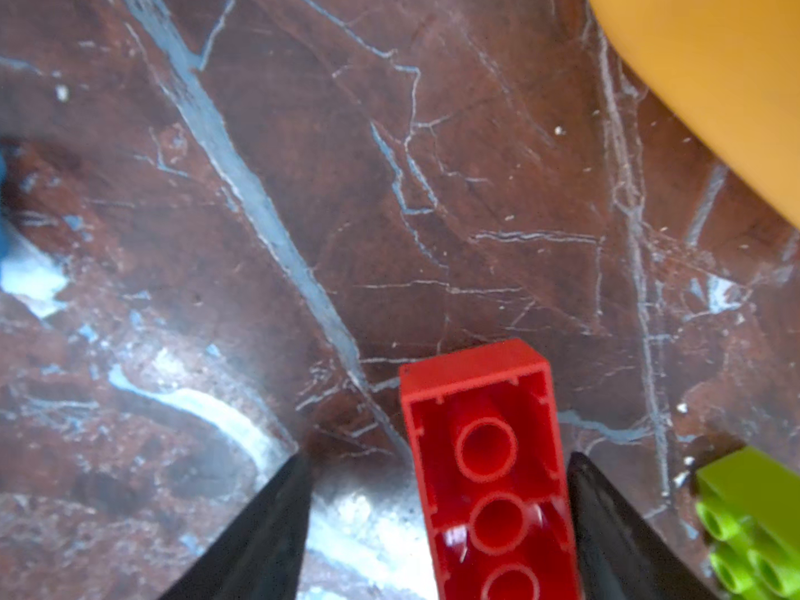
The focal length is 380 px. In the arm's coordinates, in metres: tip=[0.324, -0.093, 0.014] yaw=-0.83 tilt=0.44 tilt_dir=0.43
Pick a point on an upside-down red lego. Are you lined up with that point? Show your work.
Upside-down red lego: pixel (488, 487)
Spot straight below the gripper: (433, 480)
Gap right in the picture ~ 0.010 m
Gap up in the picture ~ 0.005 m
Picture right, in the arm's axes = (cos(yaw), sin(yaw)) = (cos(-0.83), sin(-0.83)) = (0.675, -0.738)
Picture up, in the arm's axes = (-sin(yaw), cos(yaw)) = (0.738, 0.675)
Move = gap right * picture right + gap up * picture up = 0.010 * (0.675, -0.738) + 0.005 * (0.738, 0.675) = (0.010, -0.004) m
Goal = tip + move = (0.324, -0.093) + (0.010, -0.004) = (0.334, -0.097) m
Length of the move = sqrt(0.010**2 + (-0.004)**2) = 0.011 m
Lined up (within 0.02 m)? 0.011 < 0.02, so yes
